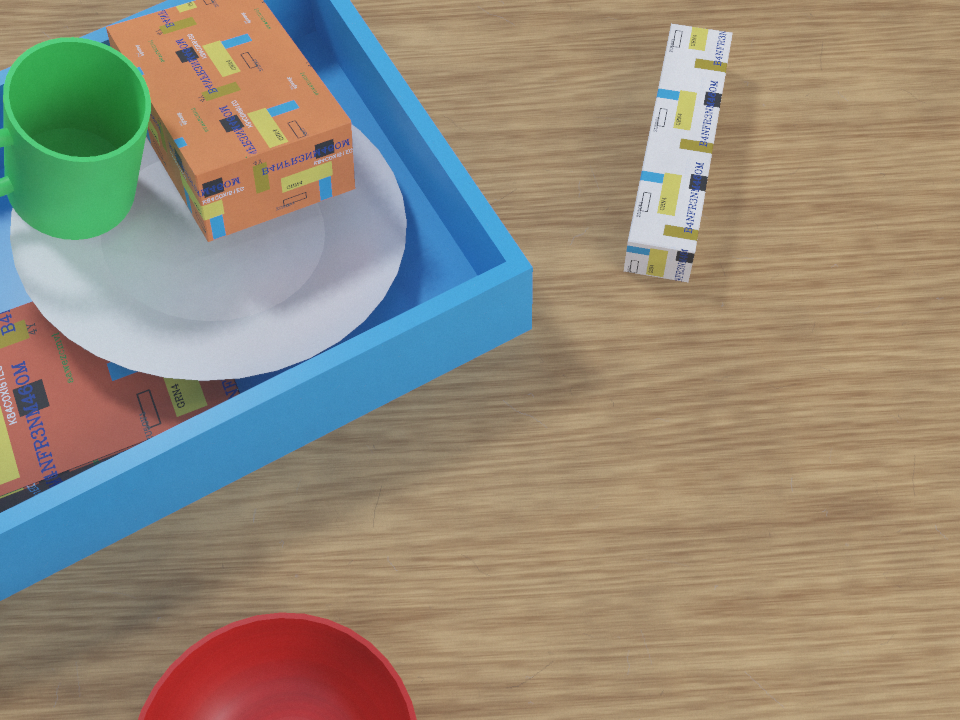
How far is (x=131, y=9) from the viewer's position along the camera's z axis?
3.093ft

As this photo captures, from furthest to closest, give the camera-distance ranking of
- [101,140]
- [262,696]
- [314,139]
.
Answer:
1. [101,140]
2. [314,139]
3. [262,696]

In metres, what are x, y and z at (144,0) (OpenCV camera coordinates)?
(-0.248, -0.266, 0.946)

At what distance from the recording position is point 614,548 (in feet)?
2.438

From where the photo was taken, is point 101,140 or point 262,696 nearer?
point 262,696

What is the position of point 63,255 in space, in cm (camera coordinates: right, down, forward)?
(-25.6, -6.4, 78.6)

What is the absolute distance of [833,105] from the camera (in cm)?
88.4

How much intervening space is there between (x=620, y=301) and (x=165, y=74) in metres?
0.316

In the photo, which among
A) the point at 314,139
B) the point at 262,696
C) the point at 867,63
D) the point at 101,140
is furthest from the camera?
the point at 867,63

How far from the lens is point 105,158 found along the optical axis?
27.88 inches

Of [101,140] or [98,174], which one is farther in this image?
[101,140]

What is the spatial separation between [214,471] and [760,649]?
0.328m

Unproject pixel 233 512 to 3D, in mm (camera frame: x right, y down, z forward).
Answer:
(-147, 91, 760)

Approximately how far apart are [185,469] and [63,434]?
0.286ft

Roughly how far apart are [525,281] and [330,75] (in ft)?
0.834

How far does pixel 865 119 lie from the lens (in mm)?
878

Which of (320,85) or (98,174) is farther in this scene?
(320,85)

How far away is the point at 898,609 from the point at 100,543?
0.459m

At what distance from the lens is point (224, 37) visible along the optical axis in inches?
31.80

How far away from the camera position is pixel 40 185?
734 millimetres

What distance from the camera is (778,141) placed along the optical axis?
872 mm

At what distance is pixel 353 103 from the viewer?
2.931ft

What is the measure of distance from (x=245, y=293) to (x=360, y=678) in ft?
0.826
